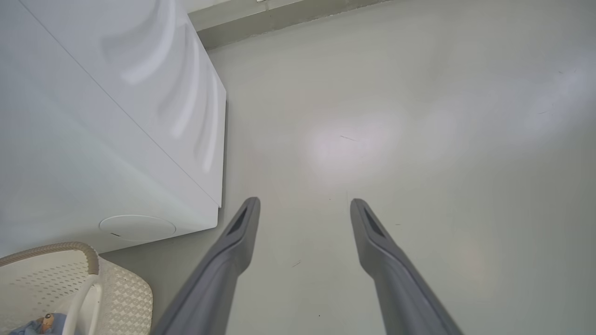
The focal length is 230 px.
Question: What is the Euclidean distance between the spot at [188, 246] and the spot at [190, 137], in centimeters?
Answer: 20.0

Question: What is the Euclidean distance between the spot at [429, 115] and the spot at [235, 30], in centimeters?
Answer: 68.3

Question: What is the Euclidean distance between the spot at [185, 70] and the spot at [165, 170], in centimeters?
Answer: 21.5

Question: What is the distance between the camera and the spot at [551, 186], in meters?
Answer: 0.333

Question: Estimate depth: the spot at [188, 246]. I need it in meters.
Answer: 0.415

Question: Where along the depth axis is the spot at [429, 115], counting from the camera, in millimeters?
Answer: 471

